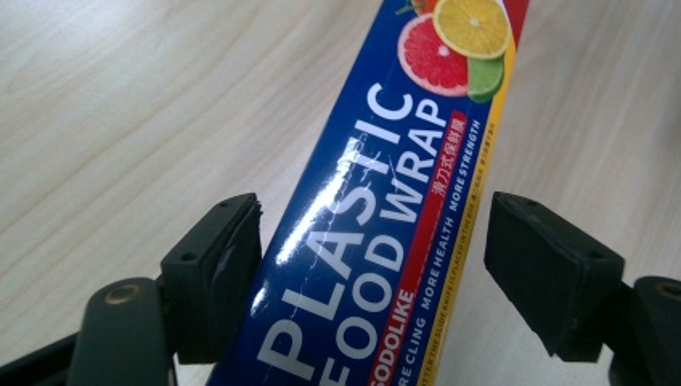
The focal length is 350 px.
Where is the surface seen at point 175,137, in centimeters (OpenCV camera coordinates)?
(-7.1, -2.4, 15.0)

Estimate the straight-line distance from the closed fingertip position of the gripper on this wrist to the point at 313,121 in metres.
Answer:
0.066

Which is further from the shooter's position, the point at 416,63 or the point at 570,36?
the point at 570,36

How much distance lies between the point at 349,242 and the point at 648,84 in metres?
0.212

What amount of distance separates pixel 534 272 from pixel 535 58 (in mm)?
156

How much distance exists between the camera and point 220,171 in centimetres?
14.8

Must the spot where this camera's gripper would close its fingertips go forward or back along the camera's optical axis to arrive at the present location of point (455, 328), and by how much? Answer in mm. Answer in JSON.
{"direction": "forward", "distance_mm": 26}

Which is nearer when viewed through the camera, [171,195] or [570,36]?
[171,195]

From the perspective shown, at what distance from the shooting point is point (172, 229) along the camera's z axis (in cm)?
13.8

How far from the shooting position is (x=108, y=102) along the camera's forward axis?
152 millimetres

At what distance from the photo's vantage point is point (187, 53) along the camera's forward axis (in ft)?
0.539

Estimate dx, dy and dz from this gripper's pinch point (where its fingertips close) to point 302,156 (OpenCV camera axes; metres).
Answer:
(-0.027, -0.022, 0.042)

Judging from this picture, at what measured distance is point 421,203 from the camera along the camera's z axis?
0.085m

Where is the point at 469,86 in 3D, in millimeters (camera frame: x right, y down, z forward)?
(35, -29, 94)

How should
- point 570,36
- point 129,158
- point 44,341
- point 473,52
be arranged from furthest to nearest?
point 570,36
point 129,158
point 44,341
point 473,52

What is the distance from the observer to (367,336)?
0.077m

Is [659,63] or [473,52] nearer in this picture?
[473,52]

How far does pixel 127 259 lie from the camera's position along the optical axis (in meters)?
0.133

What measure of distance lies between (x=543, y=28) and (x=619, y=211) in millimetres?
108

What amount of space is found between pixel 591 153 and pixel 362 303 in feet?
0.521

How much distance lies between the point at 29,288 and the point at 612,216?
0.245 m

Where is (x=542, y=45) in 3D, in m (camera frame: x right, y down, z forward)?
(0.112, -0.081, 0.191)

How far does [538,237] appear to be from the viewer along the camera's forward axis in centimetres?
7.5

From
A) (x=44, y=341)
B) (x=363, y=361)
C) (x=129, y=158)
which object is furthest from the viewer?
(x=129, y=158)

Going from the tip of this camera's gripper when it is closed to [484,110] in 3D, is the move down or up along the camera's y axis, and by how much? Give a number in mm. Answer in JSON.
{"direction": "up", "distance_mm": 29}

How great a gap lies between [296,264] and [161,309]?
0.096ft

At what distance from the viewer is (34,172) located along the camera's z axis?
138 mm
